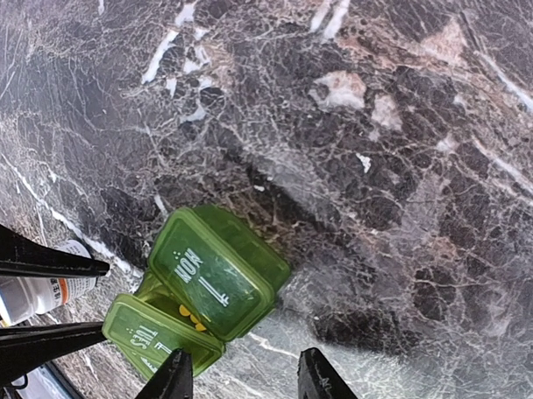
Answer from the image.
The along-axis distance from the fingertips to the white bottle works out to 0.8 in.
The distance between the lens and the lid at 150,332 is 3.6 in.
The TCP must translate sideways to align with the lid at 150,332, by 1.2 in left.
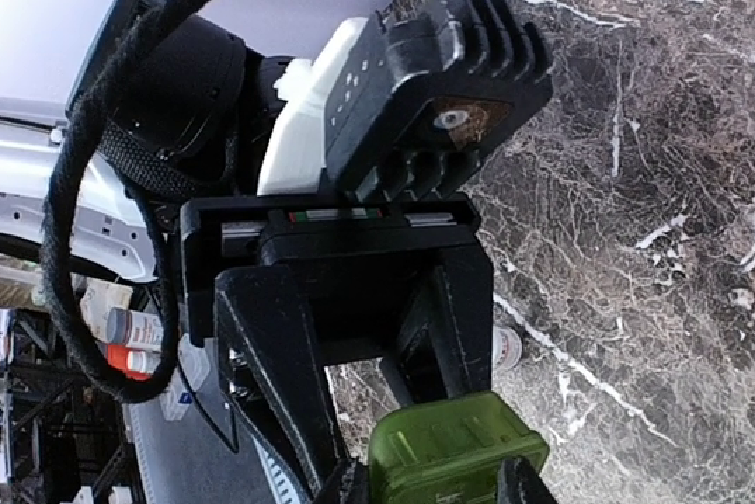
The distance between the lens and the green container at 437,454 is 3.6 in.
